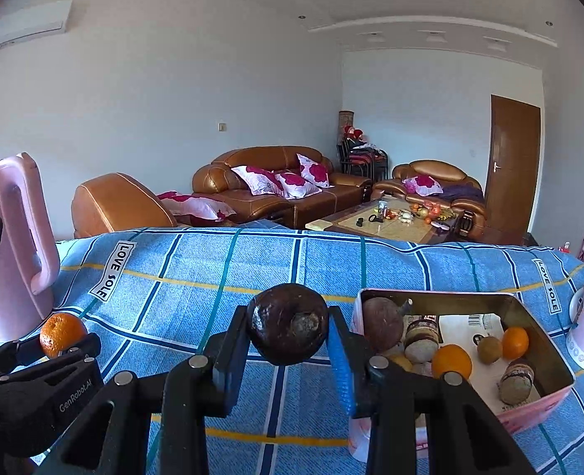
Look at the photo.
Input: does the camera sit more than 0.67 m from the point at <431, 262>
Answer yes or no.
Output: no
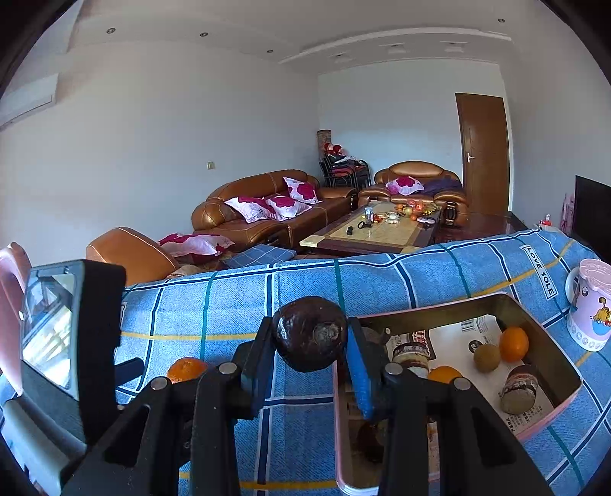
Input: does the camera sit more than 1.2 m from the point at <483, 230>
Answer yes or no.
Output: yes
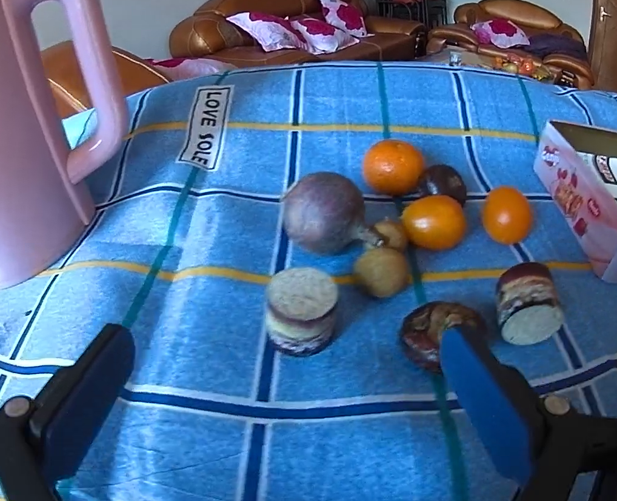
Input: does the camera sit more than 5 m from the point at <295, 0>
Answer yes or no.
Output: no
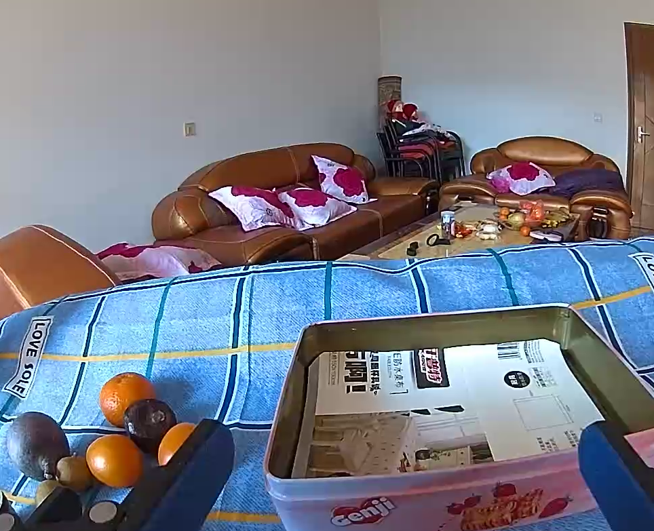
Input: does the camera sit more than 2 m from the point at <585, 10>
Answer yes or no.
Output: yes
